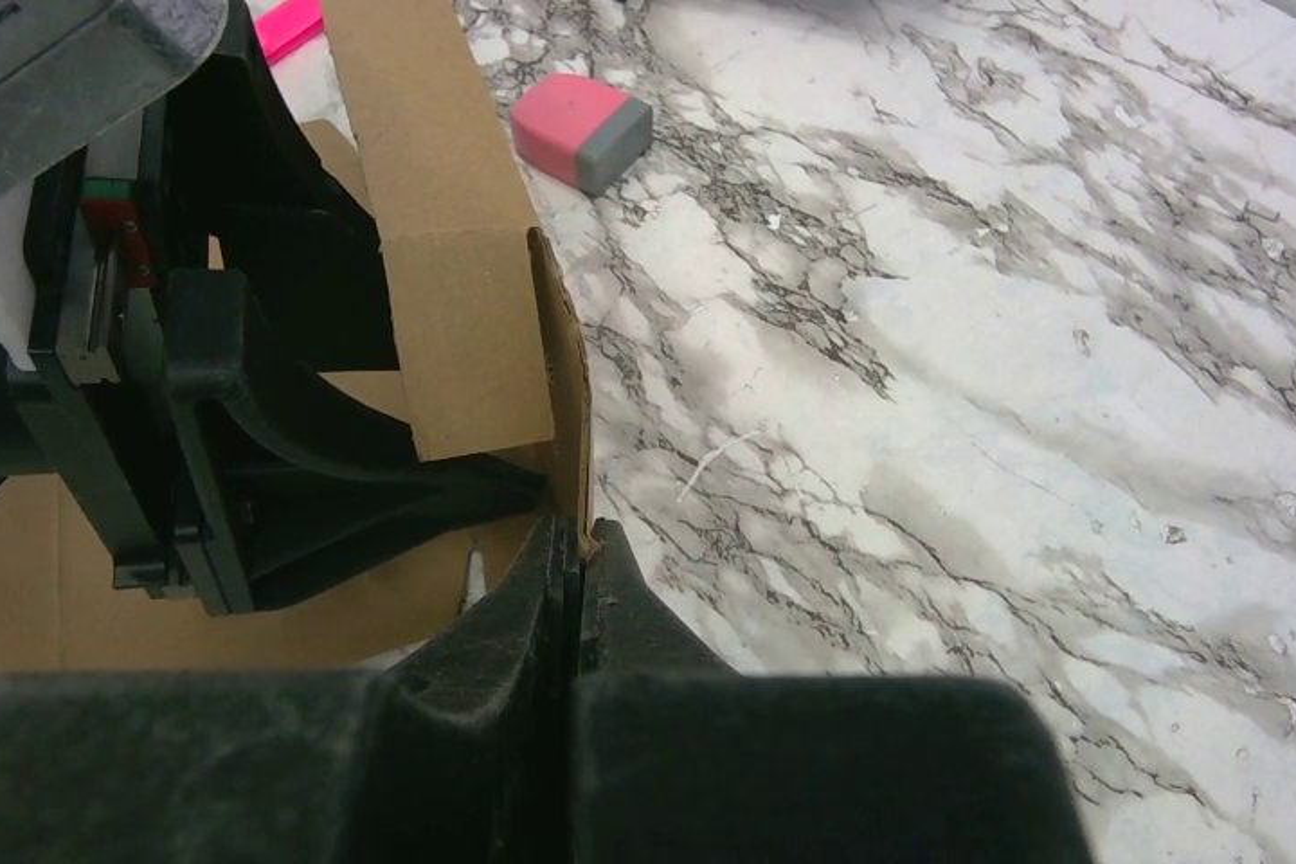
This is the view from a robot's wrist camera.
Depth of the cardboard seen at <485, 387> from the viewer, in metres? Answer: I'd say 0.144 m.
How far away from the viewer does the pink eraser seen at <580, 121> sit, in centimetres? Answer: Estimated at 32.3 cm.
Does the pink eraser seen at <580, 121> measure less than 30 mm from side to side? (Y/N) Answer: N
